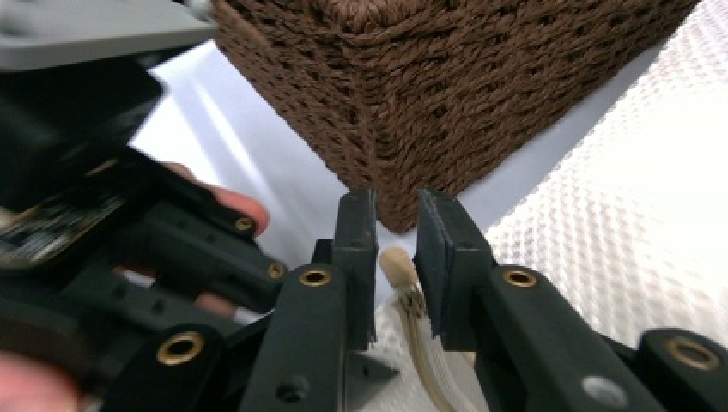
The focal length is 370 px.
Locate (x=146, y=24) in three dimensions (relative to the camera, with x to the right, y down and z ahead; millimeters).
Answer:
(-47, -39, 80)

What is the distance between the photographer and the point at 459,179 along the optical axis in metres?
0.186

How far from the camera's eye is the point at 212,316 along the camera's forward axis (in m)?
0.102

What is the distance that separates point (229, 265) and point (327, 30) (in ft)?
0.259

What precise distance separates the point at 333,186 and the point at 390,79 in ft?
0.362

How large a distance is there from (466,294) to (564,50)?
0.476ft

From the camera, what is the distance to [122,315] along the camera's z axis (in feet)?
0.294

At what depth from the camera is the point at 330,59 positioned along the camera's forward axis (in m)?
0.128

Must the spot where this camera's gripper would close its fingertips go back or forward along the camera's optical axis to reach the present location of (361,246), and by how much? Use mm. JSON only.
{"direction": "back", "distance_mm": 39}

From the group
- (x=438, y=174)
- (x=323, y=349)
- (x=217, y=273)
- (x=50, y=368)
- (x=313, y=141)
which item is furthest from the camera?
(x=313, y=141)

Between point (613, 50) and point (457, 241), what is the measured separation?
18.7cm

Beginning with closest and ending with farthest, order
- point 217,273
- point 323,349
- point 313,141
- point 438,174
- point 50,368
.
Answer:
point 323,349 < point 50,368 < point 217,273 < point 438,174 < point 313,141

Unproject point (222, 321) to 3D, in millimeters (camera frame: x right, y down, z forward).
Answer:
(-39, 32, 102)

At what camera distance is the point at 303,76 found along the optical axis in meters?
0.166

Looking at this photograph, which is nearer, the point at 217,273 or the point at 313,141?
the point at 217,273

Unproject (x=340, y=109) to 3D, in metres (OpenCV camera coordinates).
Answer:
(-0.009, -0.039, 0.150)

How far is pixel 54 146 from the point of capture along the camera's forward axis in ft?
0.229

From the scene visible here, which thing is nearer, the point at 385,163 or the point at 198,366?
the point at 198,366

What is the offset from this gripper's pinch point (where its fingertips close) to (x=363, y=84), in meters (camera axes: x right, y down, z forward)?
(-0.009, -0.044, 0.004)

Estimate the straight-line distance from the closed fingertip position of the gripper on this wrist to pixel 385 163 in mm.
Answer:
39

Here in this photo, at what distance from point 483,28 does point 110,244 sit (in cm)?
13.5

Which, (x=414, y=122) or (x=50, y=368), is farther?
(x=414, y=122)

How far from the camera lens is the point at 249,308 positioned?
4.84 inches

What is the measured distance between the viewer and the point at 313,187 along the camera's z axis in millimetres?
222

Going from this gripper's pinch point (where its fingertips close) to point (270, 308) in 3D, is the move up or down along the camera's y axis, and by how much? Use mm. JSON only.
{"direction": "down", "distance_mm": 28}

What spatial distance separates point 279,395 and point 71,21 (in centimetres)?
7.4

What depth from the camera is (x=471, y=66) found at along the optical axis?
0.138 metres
